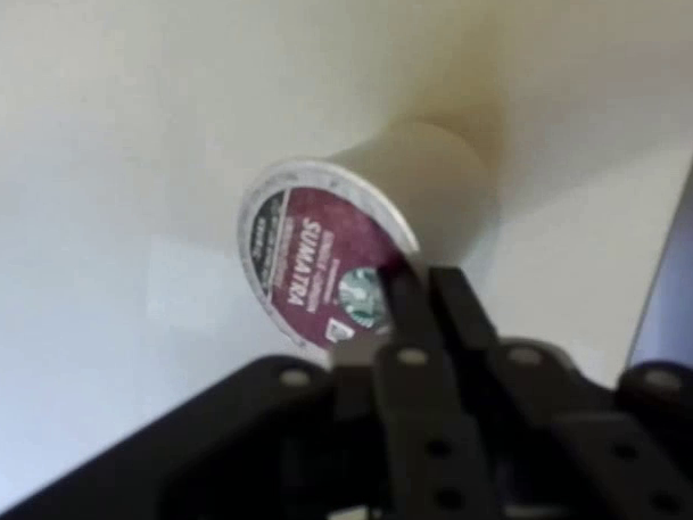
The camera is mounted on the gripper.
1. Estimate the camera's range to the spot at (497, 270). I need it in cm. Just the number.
21.9
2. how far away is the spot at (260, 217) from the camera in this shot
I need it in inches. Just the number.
6.9
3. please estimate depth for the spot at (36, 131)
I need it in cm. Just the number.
24.5
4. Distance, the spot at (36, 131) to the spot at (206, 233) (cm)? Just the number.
6.1
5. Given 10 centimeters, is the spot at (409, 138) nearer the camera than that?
no
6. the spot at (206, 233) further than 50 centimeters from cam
no
